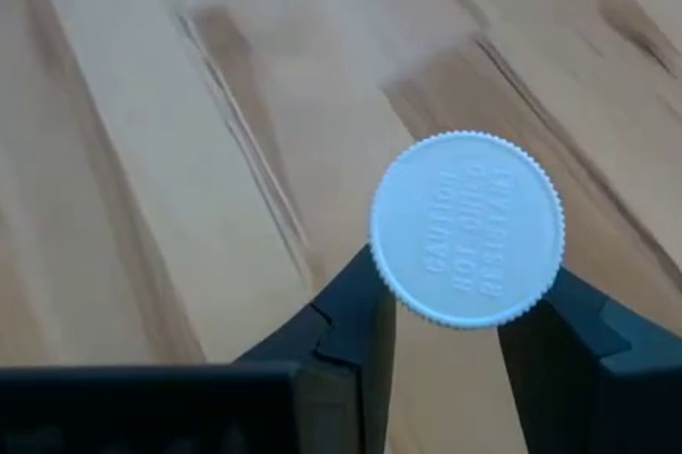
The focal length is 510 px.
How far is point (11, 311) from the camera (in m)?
0.161
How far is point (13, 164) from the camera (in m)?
0.176
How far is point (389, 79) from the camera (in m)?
0.170
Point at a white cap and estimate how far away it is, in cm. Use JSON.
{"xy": [468, 215], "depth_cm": 6.7}
